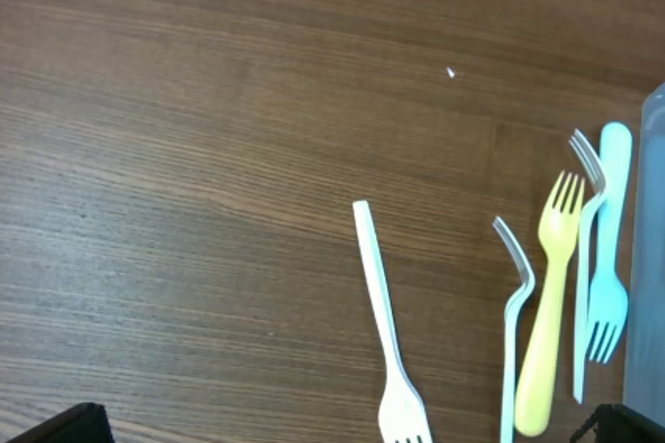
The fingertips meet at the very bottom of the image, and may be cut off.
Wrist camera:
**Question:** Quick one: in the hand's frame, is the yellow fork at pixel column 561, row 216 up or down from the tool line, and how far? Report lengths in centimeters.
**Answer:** Down 4.8 cm.

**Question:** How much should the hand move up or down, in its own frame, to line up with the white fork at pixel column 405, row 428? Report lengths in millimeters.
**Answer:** Down 138 mm.

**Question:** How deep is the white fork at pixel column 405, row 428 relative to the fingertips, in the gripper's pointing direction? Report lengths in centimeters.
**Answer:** 13.6 cm.

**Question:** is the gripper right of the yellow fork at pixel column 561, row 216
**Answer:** Nope.

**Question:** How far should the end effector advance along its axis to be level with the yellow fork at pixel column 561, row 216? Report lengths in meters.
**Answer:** 0.223 m.

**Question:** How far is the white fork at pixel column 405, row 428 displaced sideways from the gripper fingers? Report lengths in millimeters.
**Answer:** Right 28 mm.

